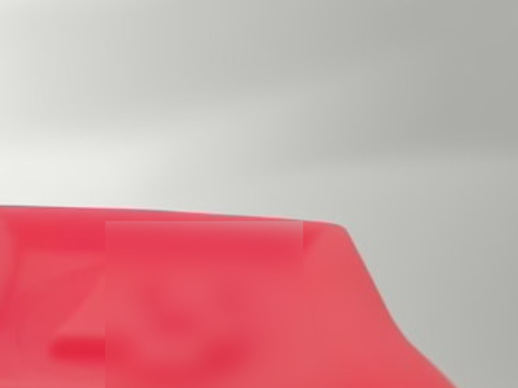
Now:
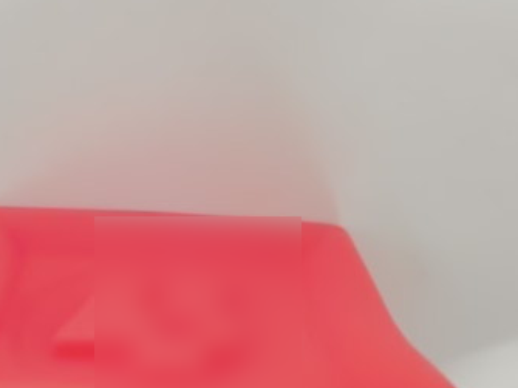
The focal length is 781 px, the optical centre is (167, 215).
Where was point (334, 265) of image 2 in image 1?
moved
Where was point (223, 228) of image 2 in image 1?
moved
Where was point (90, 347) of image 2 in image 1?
moved
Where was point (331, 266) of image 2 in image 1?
moved
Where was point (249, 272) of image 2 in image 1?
moved
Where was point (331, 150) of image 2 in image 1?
out of view
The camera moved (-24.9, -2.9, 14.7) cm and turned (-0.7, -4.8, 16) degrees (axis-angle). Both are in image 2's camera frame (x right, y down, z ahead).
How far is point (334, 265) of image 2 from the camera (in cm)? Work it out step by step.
Same point in image 1: it moved, so can't triangulate
Estimated depth ≈ 9.7 cm
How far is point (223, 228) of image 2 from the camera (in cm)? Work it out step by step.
Same point in image 1: it moved, so can't triangulate
Estimated depth ≈ 10.3 cm
